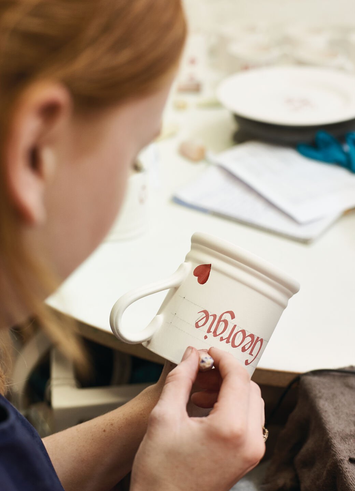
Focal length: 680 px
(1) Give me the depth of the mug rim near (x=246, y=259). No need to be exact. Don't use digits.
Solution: forty-five centimetres
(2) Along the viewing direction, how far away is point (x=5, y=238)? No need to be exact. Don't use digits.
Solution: thirty-six centimetres
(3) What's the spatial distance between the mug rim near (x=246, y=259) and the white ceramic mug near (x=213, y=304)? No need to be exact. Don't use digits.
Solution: four centimetres
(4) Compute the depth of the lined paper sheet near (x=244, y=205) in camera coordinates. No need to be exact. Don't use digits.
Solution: seventy-three centimetres
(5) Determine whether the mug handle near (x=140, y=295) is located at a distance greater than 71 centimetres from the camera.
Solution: no
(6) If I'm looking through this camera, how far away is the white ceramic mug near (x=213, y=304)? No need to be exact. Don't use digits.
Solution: forty-five centimetres
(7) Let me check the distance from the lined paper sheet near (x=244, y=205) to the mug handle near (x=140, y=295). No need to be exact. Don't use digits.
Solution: thirty centimetres
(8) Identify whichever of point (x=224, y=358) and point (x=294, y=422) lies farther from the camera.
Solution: point (x=294, y=422)
